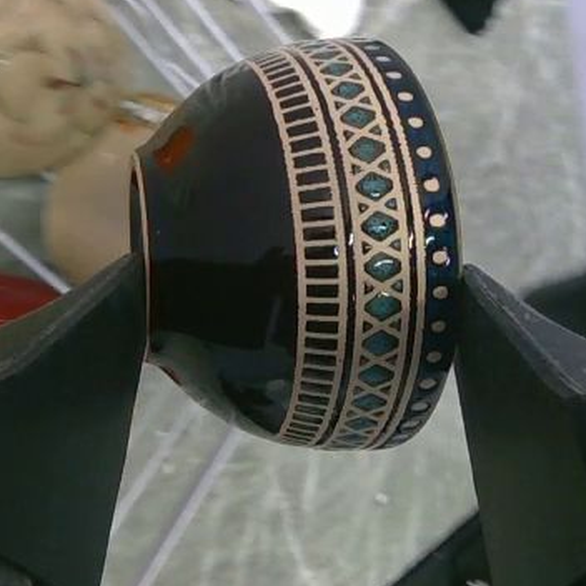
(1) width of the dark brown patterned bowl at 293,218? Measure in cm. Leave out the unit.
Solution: 6.7
